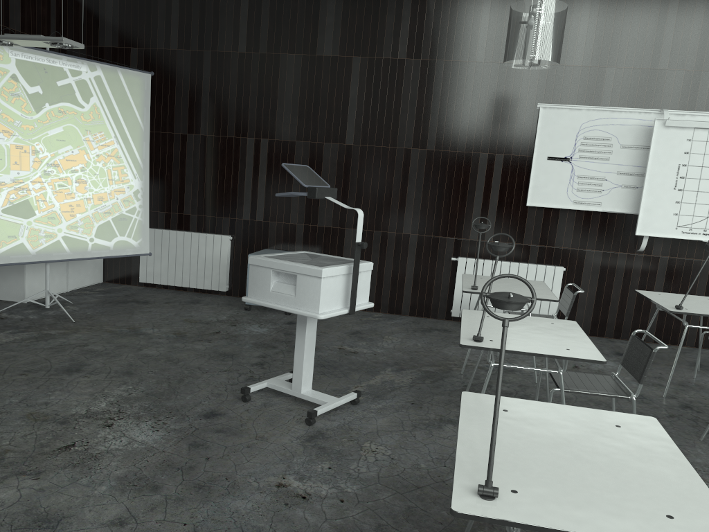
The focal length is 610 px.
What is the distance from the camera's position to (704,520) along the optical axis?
1.55 meters

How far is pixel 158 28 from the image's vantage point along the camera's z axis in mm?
6654

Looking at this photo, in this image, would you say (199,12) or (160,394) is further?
(199,12)

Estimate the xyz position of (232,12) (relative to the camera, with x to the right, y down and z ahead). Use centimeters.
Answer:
(-129, -268, 650)

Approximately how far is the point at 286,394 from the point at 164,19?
4.66 m

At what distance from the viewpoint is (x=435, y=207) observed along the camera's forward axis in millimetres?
6334

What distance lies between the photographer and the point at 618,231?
19.8ft

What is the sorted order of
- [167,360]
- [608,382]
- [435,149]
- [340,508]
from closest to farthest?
[340,508]
[608,382]
[167,360]
[435,149]

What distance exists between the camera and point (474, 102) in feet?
20.2

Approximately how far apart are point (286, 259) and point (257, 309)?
2835 mm

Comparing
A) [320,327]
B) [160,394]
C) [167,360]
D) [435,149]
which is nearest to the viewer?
[160,394]

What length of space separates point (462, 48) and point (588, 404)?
3.68 meters

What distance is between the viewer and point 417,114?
625 cm

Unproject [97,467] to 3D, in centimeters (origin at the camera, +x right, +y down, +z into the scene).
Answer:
(-121, 95, 290)

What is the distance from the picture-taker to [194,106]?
21.9ft

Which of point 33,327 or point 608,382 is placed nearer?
point 608,382

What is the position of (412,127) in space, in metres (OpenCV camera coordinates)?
(0.59, -1.42, 6.28)

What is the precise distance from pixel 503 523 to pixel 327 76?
219 inches

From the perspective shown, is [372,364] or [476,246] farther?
[476,246]

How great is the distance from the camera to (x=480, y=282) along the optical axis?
501 cm

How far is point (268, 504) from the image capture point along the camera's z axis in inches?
107

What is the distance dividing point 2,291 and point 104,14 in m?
3.19

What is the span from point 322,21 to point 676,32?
3416 millimetres
